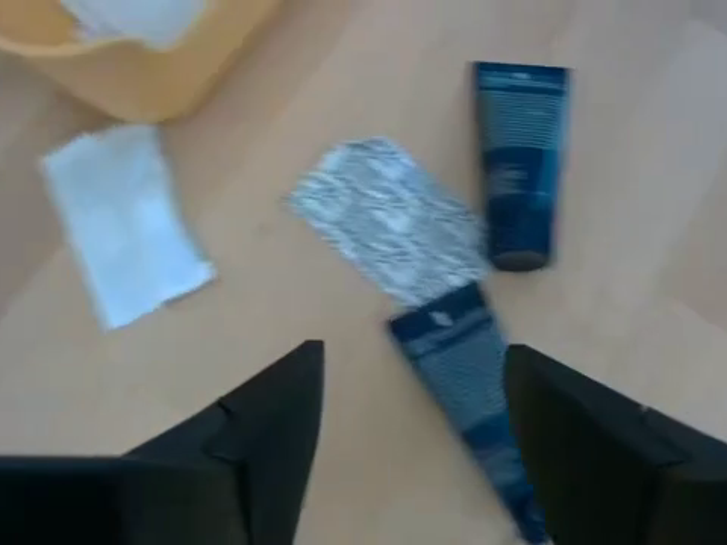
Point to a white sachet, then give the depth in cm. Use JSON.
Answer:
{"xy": [127, 220], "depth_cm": 22.4}

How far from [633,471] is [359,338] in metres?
0.160

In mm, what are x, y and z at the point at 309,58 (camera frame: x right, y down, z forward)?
(-26, -105, 241)

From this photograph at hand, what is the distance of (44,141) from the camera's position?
0.234 meters

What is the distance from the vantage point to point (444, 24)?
24.4cm

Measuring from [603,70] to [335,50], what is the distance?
0.434 ft

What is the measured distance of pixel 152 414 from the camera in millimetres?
212

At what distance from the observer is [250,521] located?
61mm

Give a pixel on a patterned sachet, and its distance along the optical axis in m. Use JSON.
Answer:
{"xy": [386, 235], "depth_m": 0.224}

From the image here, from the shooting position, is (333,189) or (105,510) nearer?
(105,510)

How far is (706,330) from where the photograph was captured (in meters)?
0.217

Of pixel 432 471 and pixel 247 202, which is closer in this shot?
pixel 432 471

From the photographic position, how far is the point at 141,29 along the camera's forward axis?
0.233 metres

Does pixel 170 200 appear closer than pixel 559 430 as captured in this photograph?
No

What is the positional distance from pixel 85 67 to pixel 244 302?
107 mm

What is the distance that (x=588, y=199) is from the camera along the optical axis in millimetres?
228

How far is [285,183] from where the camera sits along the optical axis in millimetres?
230

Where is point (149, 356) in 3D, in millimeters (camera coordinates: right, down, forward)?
(-95, 37, 216)

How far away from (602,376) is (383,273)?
107 millimetres
